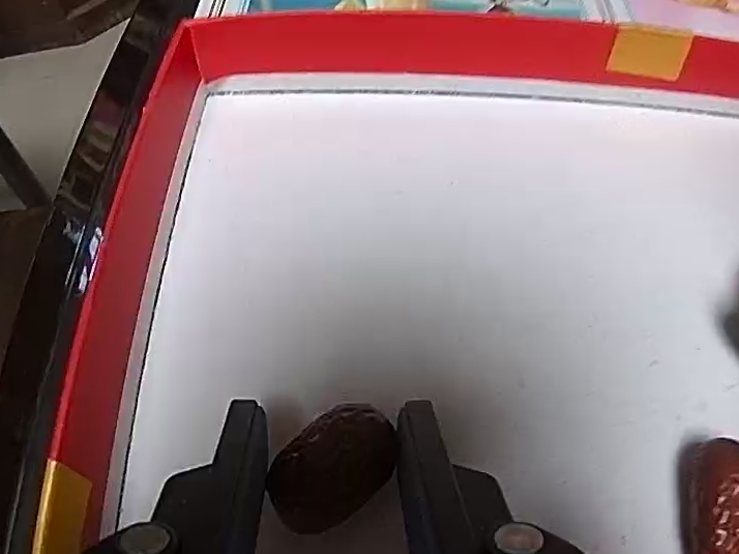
Quick check: how far is the dark date at (331, 468) from the red-rimmed tray at (556, 56)?
127mm
In the real world, how long is the dark date?
29mm
